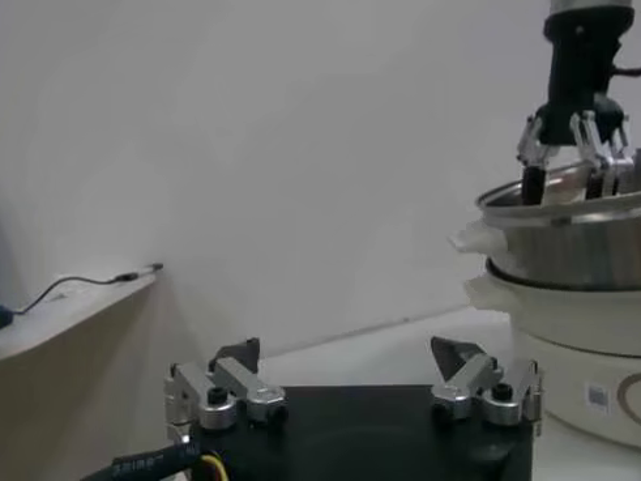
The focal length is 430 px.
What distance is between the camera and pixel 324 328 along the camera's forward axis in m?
0.788

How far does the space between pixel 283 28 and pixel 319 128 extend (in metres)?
0.174

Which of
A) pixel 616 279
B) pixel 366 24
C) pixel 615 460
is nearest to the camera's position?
pixel 616 279

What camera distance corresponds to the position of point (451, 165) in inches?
28.85

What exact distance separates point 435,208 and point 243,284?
0.367 metres

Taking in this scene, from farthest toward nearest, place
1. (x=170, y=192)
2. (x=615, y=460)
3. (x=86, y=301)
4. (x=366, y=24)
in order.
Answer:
(x=170, y=192)
(x=366, y=24)
(x=86, y=301)
(x=615, y=460)

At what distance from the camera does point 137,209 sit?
769mm

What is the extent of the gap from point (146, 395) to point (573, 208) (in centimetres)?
79.4

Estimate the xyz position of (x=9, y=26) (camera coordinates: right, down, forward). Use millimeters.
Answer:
(-532, -365, 735)

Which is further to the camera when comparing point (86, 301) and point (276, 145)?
point (276, 145)

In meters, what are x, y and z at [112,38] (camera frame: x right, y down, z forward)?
(-0.353, -0.342, 0.729)

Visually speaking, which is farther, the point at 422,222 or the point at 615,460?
the point at 422,222

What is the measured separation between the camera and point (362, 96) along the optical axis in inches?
28.49

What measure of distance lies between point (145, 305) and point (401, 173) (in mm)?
523

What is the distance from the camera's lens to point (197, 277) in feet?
2.566

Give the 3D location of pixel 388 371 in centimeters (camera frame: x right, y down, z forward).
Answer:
(9.7, 18.8, 61.0)

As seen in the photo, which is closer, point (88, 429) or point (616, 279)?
point (616, 279)

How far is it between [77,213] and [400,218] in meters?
0.580

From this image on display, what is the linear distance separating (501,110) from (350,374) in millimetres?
496

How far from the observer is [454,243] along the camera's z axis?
425 mm

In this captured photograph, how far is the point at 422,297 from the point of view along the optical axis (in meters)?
0.771

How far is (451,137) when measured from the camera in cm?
72.6

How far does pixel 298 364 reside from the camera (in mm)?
719
